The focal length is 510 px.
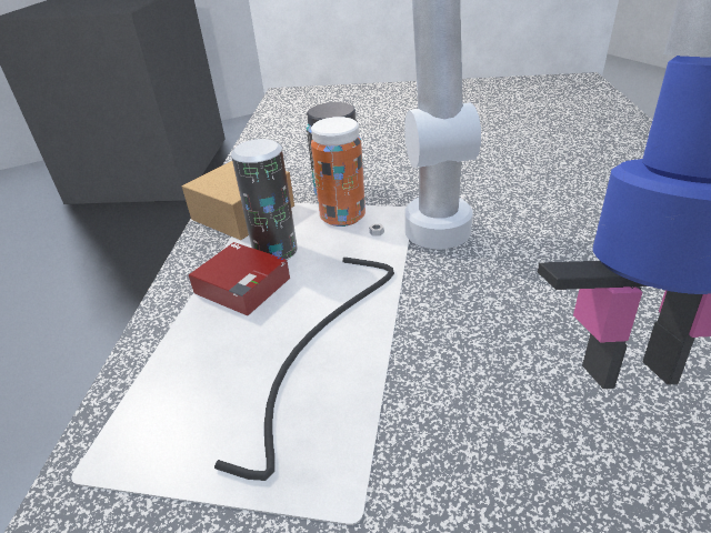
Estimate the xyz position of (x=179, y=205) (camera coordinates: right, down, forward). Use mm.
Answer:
(-783, -269, 2266)

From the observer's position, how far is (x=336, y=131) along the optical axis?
577mm

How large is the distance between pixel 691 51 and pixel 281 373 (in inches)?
14.21

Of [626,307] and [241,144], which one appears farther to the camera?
[241,144]

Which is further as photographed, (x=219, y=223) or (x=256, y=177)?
(x=219, y=223)

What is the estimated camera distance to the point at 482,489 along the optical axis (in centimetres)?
35.8

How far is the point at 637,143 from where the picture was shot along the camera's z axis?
0.796 meters

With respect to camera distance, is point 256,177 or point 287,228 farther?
point 287,228

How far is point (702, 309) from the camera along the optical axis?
0.824 feet

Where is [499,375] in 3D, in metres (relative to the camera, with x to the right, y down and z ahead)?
(0.124, 0.094, 0.439)

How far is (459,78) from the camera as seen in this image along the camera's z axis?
0.513 metres

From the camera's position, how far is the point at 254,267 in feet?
1.777

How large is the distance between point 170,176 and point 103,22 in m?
0.625

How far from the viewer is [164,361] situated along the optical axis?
1.559ft

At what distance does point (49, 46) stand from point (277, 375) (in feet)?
6.761

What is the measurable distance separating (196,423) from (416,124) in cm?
34.9

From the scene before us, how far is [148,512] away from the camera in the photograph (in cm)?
36.0

